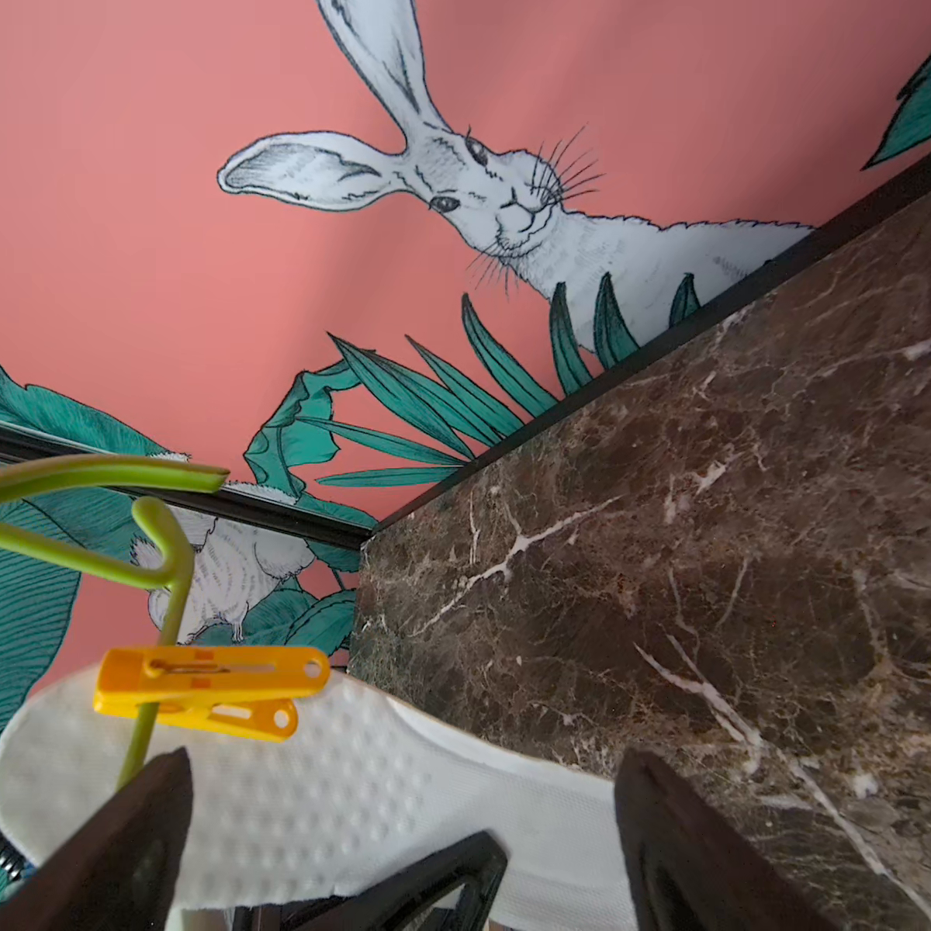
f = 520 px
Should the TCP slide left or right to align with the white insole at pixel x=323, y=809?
I'm going with left.
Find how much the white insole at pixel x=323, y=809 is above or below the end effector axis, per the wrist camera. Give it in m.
About 0.066 metres down.
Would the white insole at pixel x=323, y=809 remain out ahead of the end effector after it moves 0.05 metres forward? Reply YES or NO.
NO
